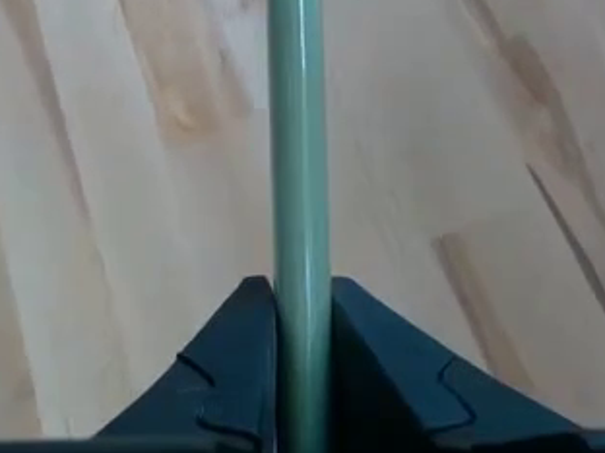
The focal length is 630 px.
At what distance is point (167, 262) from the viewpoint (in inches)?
10.42

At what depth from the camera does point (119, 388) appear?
256 millimetres

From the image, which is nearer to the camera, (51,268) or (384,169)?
(384,169)

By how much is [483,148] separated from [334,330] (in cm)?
17.5

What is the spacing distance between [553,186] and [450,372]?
0.185 m

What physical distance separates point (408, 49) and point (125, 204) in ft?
0.452

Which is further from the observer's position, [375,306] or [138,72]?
[138,72]

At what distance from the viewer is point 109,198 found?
10.93 inches

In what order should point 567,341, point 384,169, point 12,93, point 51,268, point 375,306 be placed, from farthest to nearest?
point 12,93, point 51,268, point 384,169, point 567,341, point 375,306

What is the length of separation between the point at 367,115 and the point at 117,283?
12.7cm

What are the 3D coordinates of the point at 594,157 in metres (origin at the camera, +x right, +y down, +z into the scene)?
(0.105, -0.025, 0.238)

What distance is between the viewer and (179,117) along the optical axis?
0.279 meters

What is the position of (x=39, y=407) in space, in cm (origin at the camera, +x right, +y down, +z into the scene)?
(-11.2, 7.7, 26.2)

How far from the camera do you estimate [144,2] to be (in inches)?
11.71

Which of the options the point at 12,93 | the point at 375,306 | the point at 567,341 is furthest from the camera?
the point at 12,93

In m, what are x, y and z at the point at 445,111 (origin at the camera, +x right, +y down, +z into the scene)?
(0.056, -0.046, 0.254)

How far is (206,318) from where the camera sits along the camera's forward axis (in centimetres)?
25.6

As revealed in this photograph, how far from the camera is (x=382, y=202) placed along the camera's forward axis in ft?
0.823

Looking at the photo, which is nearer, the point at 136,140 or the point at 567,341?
the point at 567,341

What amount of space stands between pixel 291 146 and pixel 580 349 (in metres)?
0.168

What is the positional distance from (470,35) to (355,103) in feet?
0.173

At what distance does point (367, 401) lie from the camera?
0.077 meters

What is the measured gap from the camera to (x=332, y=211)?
254mm
